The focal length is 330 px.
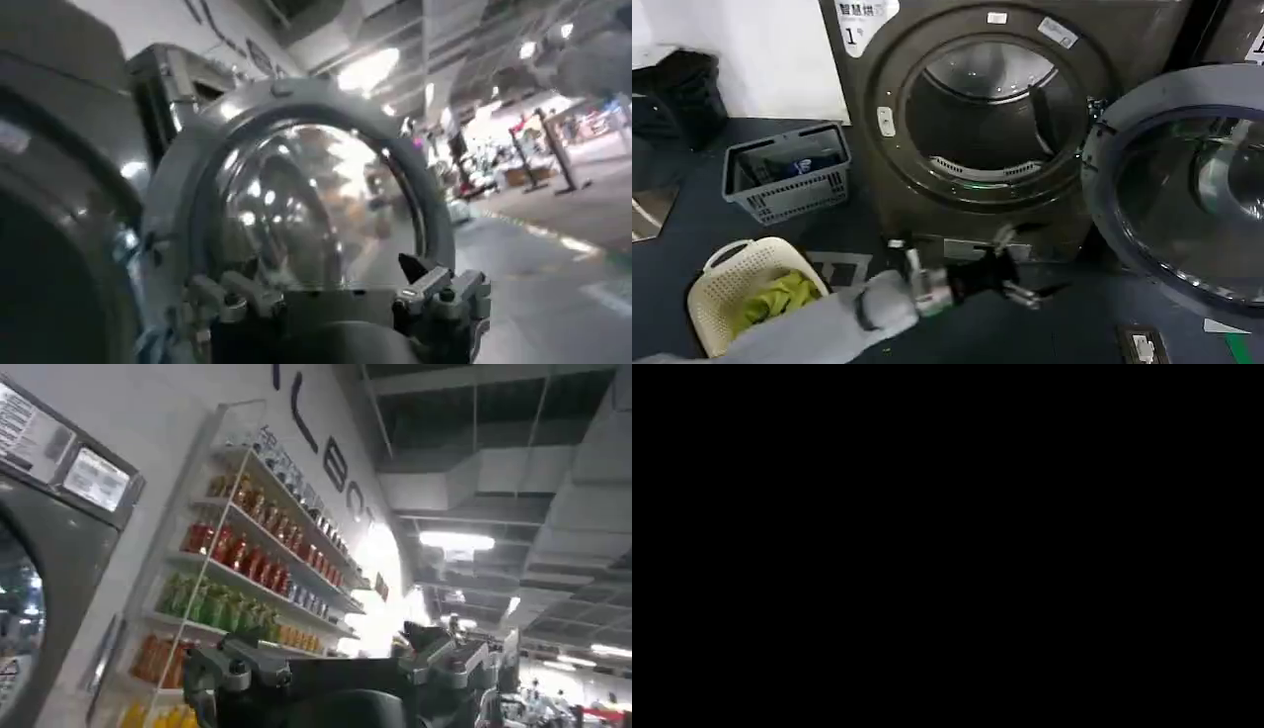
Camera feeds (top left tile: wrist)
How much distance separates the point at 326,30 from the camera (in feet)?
16.370

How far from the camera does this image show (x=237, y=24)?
3.617m

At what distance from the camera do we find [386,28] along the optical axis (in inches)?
231.60

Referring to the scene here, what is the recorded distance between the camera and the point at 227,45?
10.352 feet

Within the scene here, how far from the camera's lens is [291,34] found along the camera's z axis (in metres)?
5.067

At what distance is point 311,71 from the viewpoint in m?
6.284

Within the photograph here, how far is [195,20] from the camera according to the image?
269.5 centimetres

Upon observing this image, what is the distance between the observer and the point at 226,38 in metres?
3.189

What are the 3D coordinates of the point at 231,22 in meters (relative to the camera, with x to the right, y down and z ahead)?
(-0.913, -1.750, 3.468)

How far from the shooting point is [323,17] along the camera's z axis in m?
4.864
